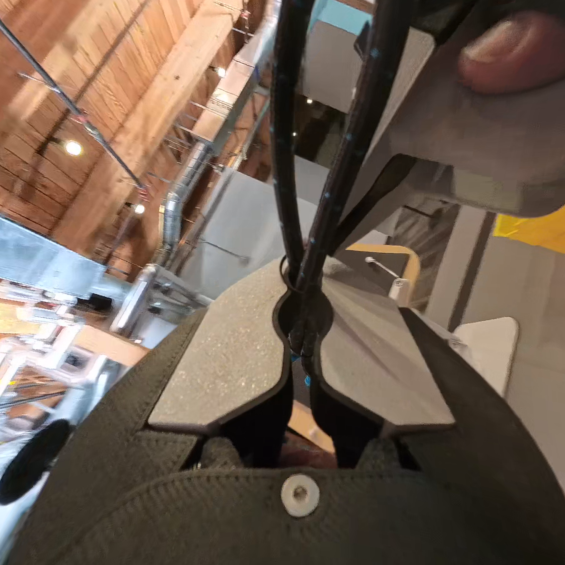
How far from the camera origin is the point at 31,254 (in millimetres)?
2019

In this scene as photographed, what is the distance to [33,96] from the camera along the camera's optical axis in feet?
6.899

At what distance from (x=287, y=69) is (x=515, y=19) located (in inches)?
2.13

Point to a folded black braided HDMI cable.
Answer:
[281, 110]

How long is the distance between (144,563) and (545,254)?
0.567m

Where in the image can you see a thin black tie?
(285, 273)

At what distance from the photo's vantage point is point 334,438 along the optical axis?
74mm

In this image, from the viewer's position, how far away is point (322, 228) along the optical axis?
81 millimetres

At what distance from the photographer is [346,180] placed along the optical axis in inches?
2.78

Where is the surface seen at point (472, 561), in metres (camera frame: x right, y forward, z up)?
(0.026, 0.041, -0.038)

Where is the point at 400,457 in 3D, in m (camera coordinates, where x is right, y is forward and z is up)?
(0.023, 0.058, -0.033)

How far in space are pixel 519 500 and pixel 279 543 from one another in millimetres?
40

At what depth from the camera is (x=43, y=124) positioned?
2.640 m

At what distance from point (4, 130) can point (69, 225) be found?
4.038ft

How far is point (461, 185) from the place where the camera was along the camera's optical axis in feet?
0.334

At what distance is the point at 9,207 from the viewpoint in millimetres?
2708
